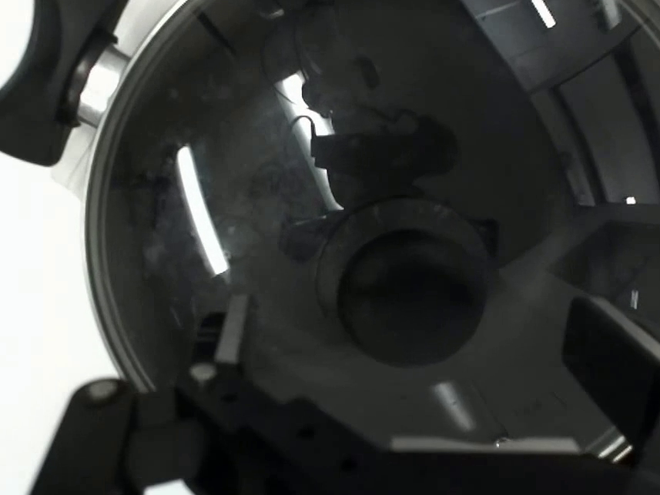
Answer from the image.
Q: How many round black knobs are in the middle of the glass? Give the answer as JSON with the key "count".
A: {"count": 1}
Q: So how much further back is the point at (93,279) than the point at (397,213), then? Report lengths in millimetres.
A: It's 47 mm farther away.
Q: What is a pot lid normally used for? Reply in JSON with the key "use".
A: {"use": "covering a pot or pan while cooking"}
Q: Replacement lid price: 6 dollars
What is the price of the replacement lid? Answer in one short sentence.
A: The replacement lid costs 6 dollars.
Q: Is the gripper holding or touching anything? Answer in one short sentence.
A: The gripper does not appear to be holding anything.
